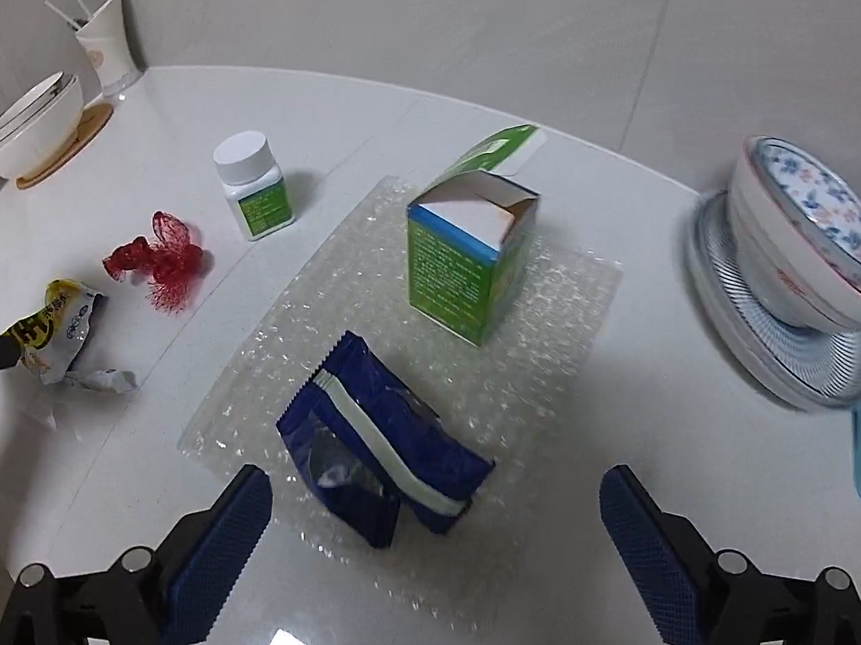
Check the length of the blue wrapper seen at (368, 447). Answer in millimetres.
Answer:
90 millimetres.
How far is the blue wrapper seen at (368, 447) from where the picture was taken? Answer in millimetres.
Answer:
176 millimetres.
